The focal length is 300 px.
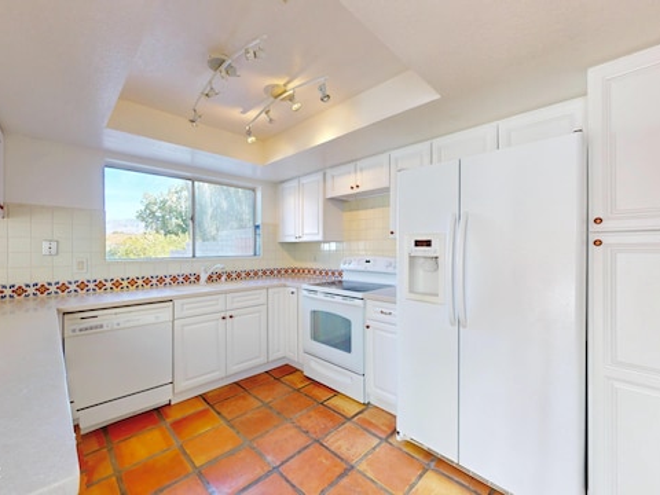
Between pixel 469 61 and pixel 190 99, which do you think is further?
pixel 190 99

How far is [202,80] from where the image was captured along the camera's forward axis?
6.59 ft

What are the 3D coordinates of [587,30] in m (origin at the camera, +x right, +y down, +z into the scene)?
(1.07, -0.90, 1.20)

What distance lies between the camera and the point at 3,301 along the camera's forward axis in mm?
2158

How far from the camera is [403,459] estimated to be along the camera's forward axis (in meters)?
1.79

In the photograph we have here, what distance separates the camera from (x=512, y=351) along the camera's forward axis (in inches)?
56.0

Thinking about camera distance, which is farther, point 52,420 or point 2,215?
point 2,215

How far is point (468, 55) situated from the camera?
4.58 ft

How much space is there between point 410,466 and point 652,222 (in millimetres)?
1717

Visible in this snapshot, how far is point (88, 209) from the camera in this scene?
2.56 metres

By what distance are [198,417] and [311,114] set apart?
253 centimetres

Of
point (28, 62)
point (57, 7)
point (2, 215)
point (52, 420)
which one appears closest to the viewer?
point (52, 420)

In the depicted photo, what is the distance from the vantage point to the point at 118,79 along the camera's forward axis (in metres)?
1.58

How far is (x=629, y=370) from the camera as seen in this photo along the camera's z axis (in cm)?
122

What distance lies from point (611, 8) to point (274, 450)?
8.88ft

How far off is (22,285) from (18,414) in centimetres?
228

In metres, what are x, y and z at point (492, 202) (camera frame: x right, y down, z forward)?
(0.83, -0.23, 1.49)

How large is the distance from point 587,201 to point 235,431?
97.0 inches

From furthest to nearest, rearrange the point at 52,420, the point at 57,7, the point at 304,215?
the point at 304,215, the point at 57,7, the point at 52,420

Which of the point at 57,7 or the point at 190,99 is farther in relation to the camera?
the point at 190,99

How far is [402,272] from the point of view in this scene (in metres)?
1.90

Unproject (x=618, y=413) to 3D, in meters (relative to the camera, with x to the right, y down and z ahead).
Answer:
(1.24, 0.71, 1.24)

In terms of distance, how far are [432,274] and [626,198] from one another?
956mm
